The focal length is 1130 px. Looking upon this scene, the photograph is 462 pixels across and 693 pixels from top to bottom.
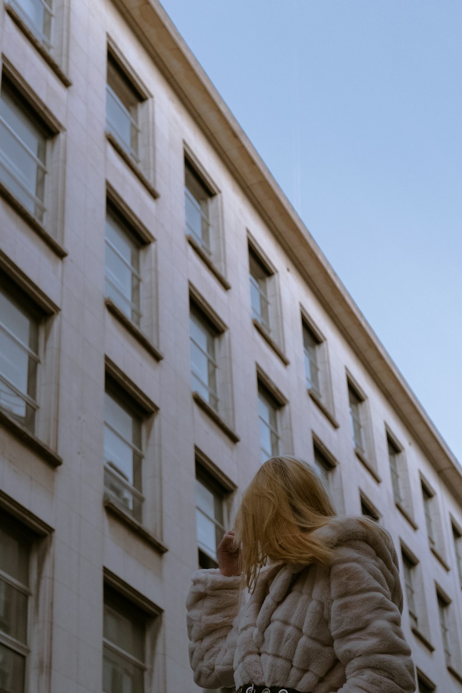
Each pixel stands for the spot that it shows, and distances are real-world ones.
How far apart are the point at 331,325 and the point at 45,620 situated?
1914cm

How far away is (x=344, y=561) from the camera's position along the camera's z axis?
4.36 m

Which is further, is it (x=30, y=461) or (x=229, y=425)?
(x=229, y=425)

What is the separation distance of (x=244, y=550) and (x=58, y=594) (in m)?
10.1

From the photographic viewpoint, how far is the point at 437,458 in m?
37.9

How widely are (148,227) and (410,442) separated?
17.7 meters

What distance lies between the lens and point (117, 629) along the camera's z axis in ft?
52.2

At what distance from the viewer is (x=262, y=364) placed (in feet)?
82.3

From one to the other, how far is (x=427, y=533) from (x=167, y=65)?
17.3m

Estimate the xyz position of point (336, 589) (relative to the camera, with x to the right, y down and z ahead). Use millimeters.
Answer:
(403, 928, 4312)

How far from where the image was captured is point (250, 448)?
22.6 metres

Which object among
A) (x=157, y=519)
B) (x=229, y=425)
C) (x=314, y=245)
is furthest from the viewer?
(x=314, y=245)

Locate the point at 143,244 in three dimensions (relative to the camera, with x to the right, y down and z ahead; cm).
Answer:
(-163, -191, 2120)

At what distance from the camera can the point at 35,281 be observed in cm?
1622

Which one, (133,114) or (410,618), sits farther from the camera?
(410,618)

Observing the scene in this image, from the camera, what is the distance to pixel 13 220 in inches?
635

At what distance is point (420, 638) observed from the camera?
99.4ft

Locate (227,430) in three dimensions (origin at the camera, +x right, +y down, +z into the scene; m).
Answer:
(-0.07, 1.61, 21.53)

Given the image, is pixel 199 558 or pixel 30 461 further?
pixel 199 558

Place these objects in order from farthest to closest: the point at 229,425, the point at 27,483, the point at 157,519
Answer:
the point at 229,425
the point at 157,519
the point at 27,483

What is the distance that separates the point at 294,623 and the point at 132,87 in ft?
65.6

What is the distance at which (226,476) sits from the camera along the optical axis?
824 inches

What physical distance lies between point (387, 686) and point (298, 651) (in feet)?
1.44
